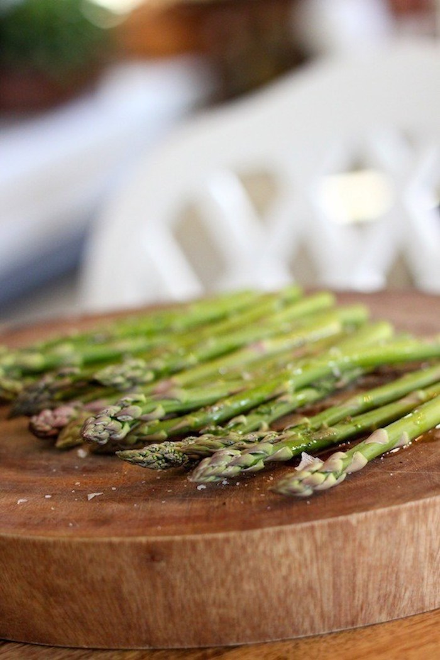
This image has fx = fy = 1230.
the asparagus spear at (284, 387) est. width: 0.01 m
the asparagus spear at (284, 387) depth: 0.56 m
